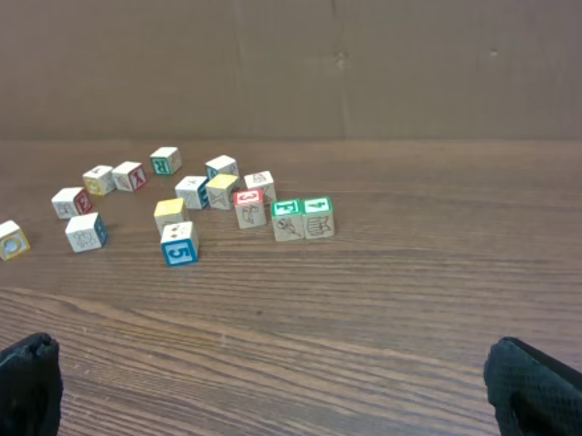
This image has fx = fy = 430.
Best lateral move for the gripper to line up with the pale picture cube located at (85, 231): left.
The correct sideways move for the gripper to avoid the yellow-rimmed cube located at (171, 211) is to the right.
